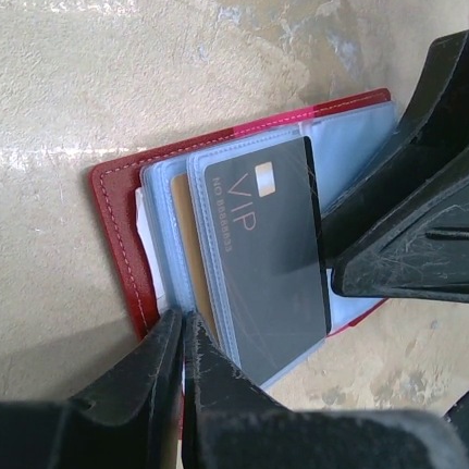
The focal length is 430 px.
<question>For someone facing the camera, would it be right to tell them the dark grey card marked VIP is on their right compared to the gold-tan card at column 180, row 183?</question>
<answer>no</answer>
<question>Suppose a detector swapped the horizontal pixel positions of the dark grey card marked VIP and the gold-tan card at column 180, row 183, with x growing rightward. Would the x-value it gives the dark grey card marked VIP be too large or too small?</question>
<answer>too small</answer>
